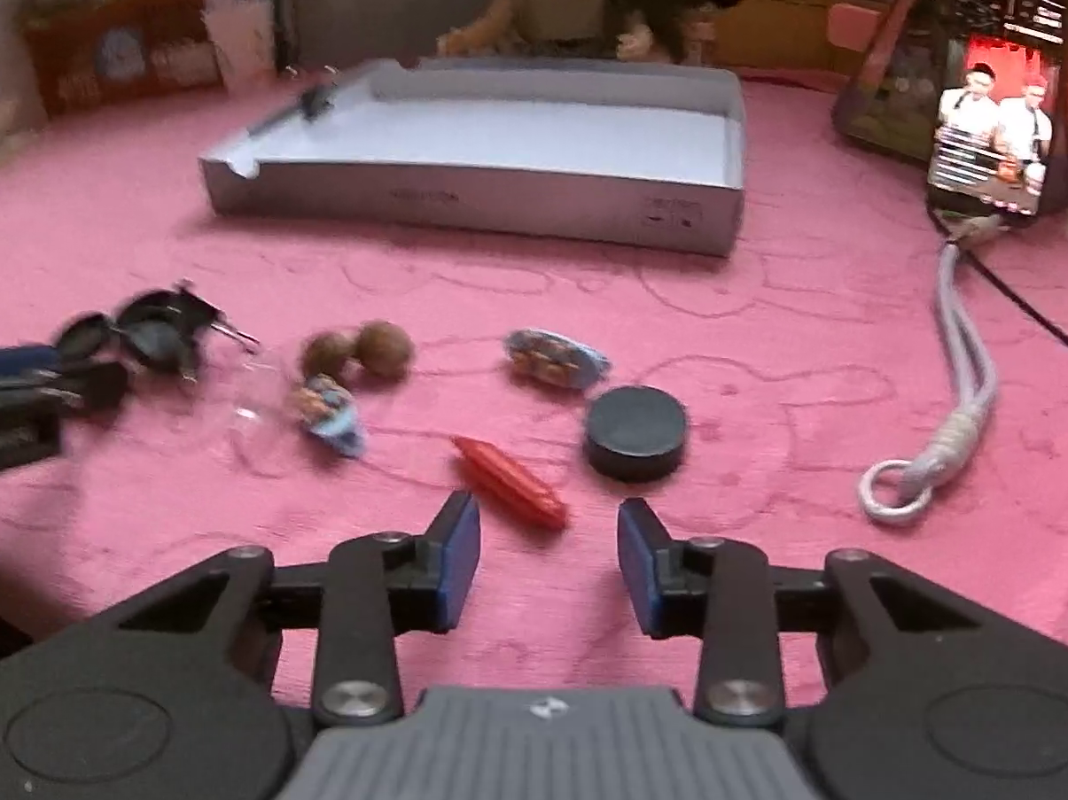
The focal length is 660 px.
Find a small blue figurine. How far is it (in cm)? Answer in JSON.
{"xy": [541, 355], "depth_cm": 23.1}
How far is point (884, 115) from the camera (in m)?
0.405
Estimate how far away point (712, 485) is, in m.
0.197
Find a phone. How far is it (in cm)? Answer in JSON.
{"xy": [1003, 11], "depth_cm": 29.2}
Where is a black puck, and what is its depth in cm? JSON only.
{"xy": [635, 435], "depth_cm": 19.9}
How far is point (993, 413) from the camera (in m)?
0.212
